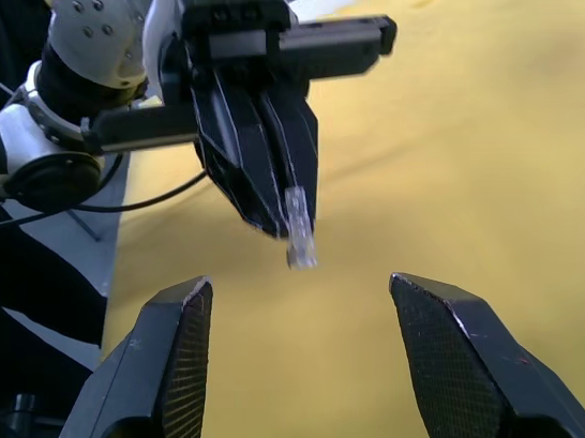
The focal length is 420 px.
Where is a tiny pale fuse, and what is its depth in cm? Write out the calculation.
Location: (300, 228)
Opposite edges: (299, 186), (302, 268)
Span in the image = sqrt((302 - 299)**2 + (268 - 186)**2) = 82 px
Actual span ~ 2.2 cm
Depth = focal length * actual span / span in the image = 420 * 2.2 / 82 = 11.3 cm
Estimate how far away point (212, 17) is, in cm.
13.9
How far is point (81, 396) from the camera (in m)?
0.063
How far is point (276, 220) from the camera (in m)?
0.109
